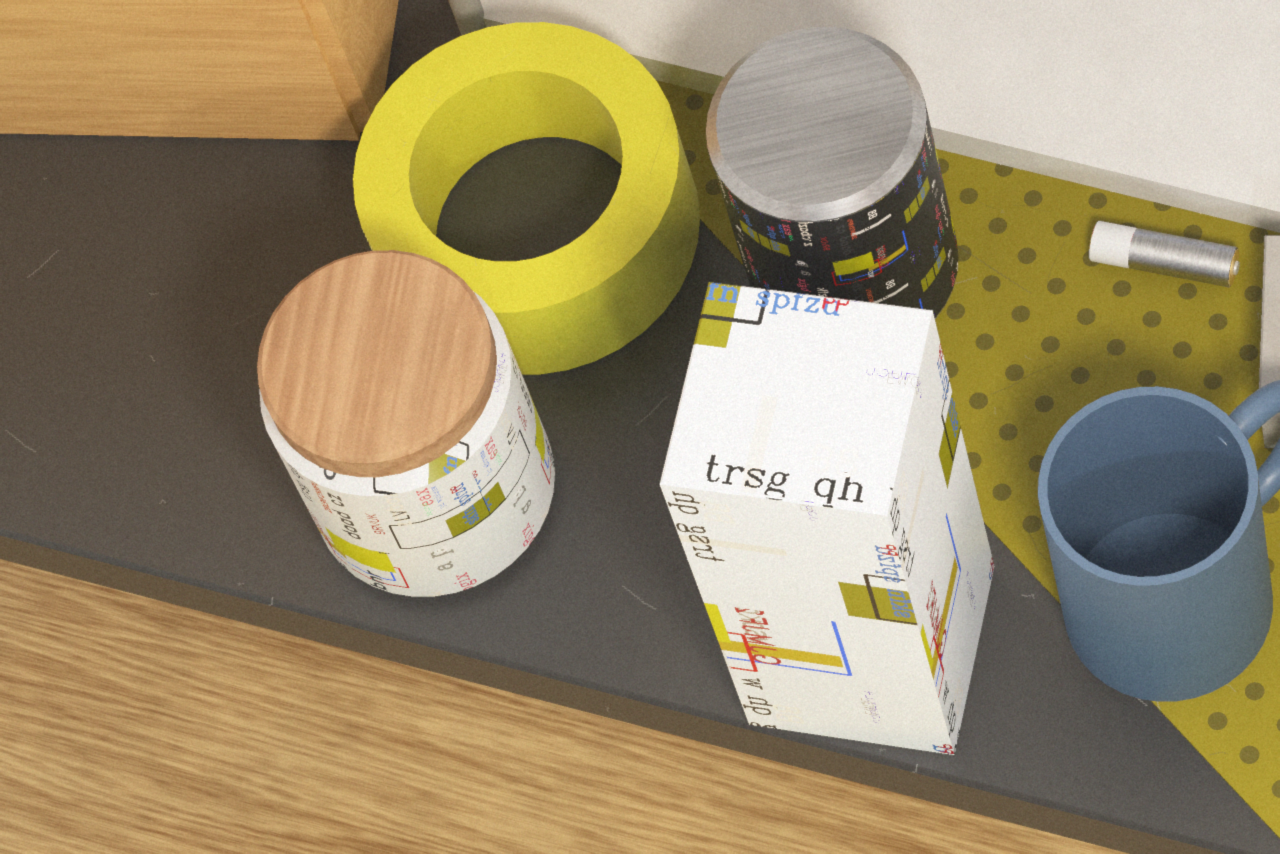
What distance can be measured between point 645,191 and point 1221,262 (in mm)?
200

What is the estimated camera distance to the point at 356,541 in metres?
1.702

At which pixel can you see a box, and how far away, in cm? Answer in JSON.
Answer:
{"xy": [831, 515], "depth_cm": 152.1}

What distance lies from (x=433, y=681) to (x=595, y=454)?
87.2 cm

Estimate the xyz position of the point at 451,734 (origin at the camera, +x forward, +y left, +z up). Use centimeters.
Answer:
(259.6, 9.7, -15.9)

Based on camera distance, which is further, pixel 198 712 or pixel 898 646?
pixel 198 712

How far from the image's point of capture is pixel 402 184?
5.760ft

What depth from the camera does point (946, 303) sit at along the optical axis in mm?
1750

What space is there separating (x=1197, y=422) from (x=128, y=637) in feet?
3.685

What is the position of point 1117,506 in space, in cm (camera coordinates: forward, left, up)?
(168.9, -16.1, -2.7)

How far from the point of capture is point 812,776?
2553 millimetres

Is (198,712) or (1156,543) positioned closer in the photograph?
(1156,543)

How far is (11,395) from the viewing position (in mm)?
1802

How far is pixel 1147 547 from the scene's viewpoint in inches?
66.83

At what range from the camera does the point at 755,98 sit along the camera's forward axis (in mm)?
1676

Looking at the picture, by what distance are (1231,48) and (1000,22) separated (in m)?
0.083

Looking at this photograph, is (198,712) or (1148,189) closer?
(1148,189)

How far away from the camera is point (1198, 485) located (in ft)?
5.494
